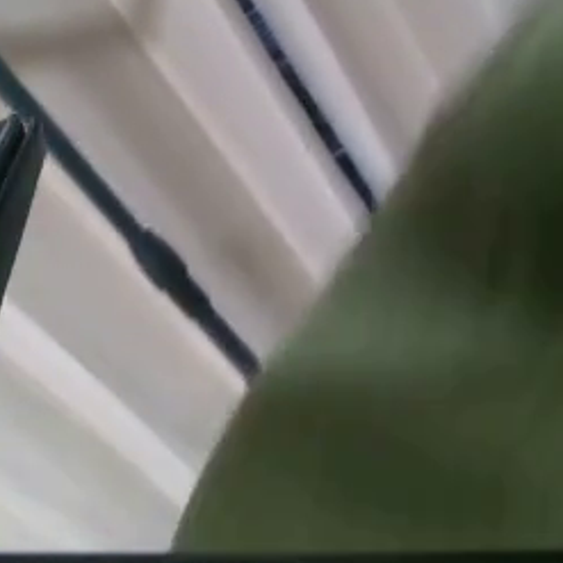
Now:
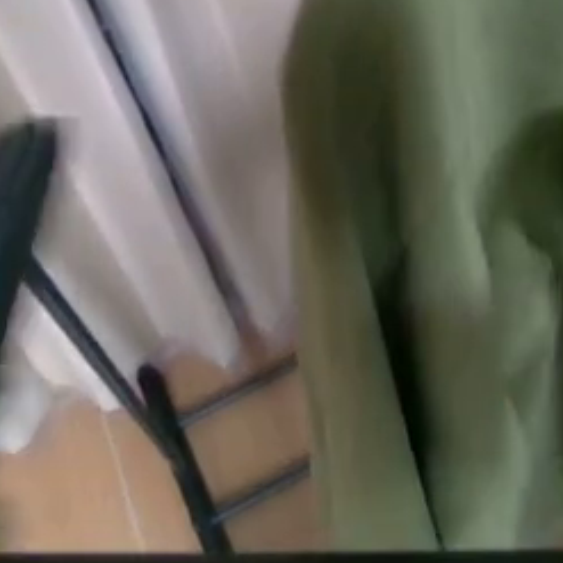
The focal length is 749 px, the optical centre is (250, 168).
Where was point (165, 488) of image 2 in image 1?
out of view
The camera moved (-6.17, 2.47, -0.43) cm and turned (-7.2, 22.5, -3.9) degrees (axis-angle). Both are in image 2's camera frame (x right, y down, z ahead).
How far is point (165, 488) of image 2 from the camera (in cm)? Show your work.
In image 1: out of view, so can't triangulate
Estimated depth ~ 114.6 cm
